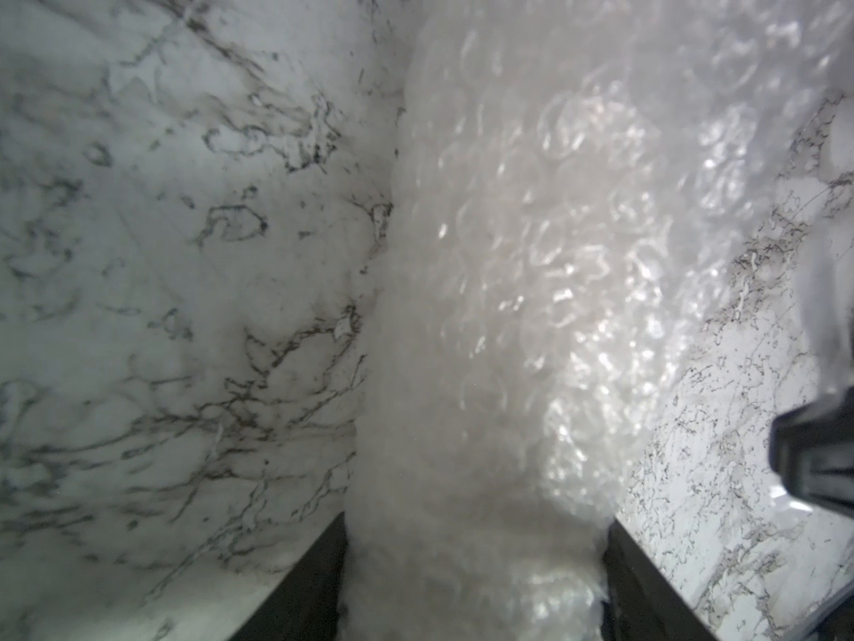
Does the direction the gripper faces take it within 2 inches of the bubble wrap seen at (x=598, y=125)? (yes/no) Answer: no
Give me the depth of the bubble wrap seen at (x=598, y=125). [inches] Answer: about 2 inches
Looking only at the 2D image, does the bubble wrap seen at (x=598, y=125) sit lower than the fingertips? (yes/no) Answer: no
